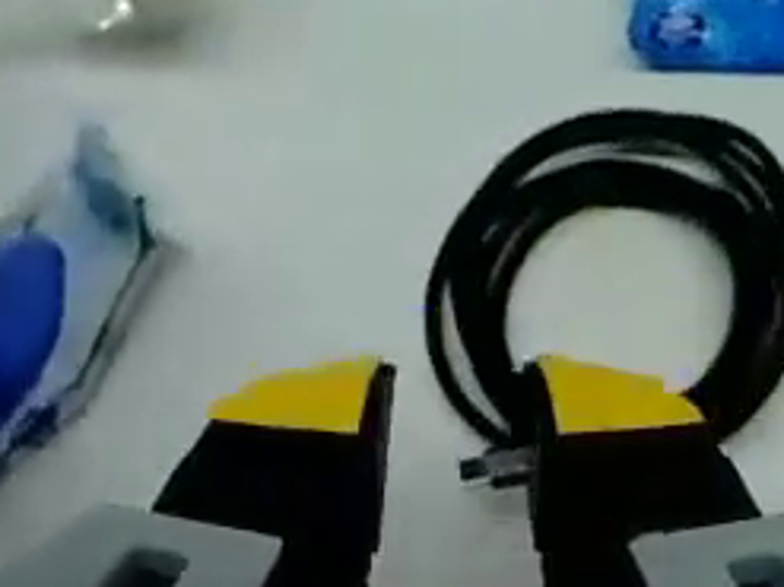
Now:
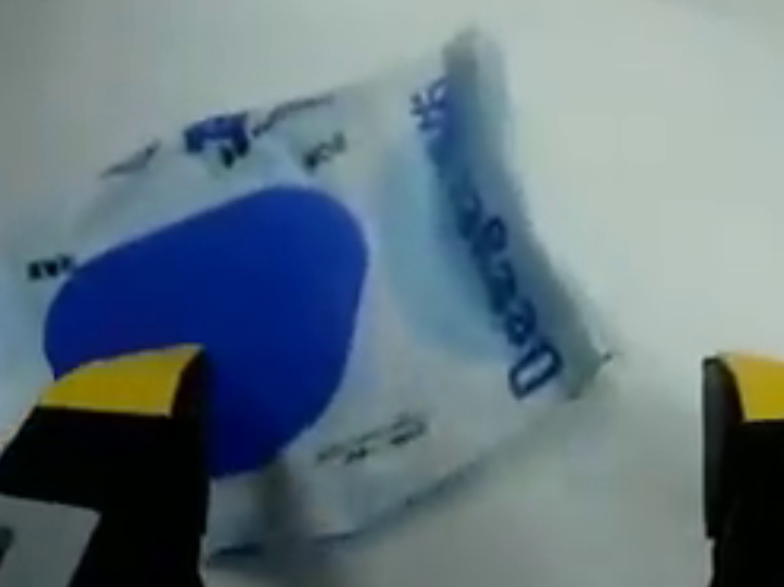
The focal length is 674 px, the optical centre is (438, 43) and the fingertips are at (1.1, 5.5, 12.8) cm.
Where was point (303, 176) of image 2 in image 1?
[24, 234]
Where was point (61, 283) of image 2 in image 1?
out of view
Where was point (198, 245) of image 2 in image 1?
out of view
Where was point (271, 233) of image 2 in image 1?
[13, 273]
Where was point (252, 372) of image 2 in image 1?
[16, 350]
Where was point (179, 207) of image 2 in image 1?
out of view
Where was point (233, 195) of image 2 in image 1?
out of view
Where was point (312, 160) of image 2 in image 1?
[28, 225]
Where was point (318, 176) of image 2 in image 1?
[32, 231]
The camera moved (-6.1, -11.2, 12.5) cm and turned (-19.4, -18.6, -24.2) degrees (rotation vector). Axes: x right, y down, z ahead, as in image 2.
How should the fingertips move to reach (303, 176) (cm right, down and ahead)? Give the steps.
Match in image 1: (24, 234)
Lens distortion: significant, but it mostly cancels in the depth
Without the rotation = (24, 234) rotated by (19.4, 18.6, 24.2) degrees = (289, -123)
Disparity in y = -123 - 176 = -299 px
Pixels from centre = -123 - 43 = -166 px
Depth = (focal length × move down - pixels from centre × move ahead) / disparity = (674 × (-11.2) - (-166) × 12.5) / (-299) = (-7548.8 - (-2075)) / (-299) = -5473.8 / (-299) = 18.3 cm
Right of the camera ≈ -3.8 cm
Down from the camera ≈ 3.7 cm
From the fingertips = (right, down, depth) - fingertips = (-3.8, 3.7, 18.3) - (1.1, 5.5, 12.8) = (-4.9, -1.8, 5.5) cm
Is that point where the fingertips would close? no
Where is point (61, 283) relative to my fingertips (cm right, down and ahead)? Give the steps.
Match in image 1: out of view, so can't triangulate
Estimated depth ≈ 18.6 cm
Right of the camera ≈ -12.4 cm
Down from the camera ≈ 7.9 cm
From the fingertips = (right, down, depth) - fingertips = (-12.4, 7.9, 18.6) - (1.1, 5.5, 12.8) = (-13.5, 2.4, 5.8) cm
Is that point where the fingertips would close? no
